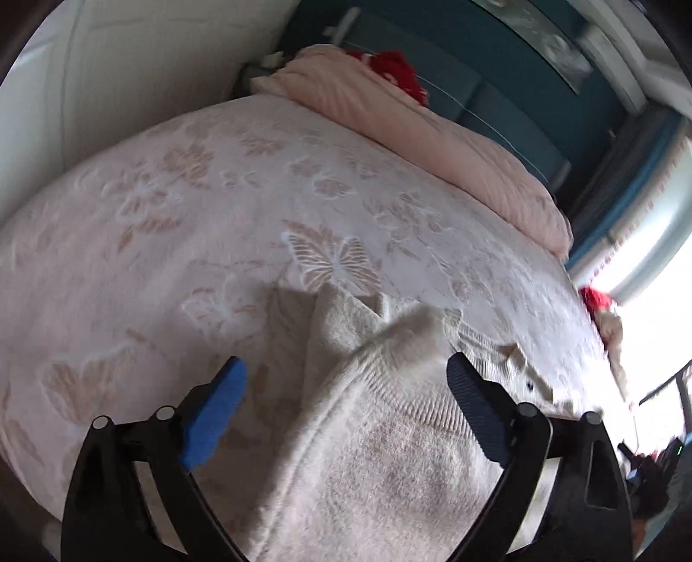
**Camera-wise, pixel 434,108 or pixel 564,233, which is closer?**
pixel 564,233

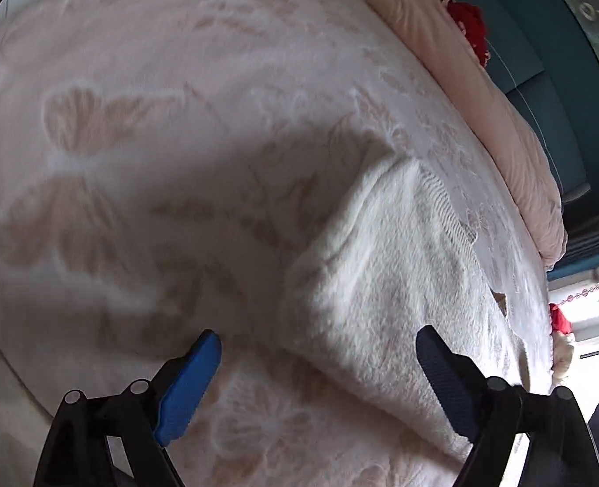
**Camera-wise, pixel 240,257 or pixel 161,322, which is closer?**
pixel 161,322

